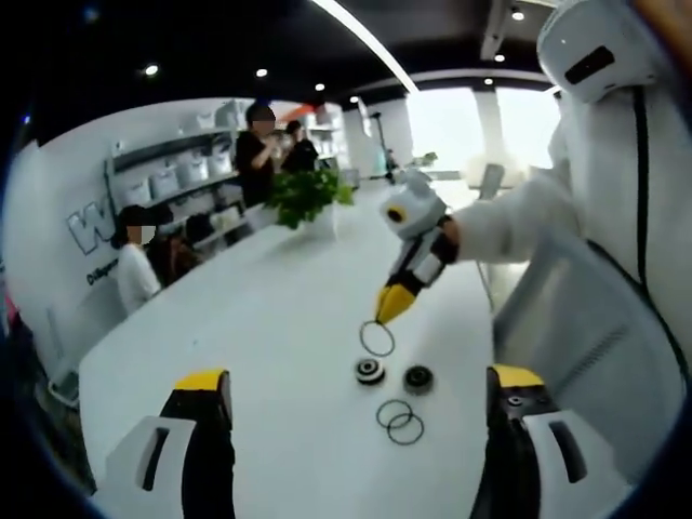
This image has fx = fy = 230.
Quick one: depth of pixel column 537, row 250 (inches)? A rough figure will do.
10 in
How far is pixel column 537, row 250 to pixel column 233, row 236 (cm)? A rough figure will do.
288 cm
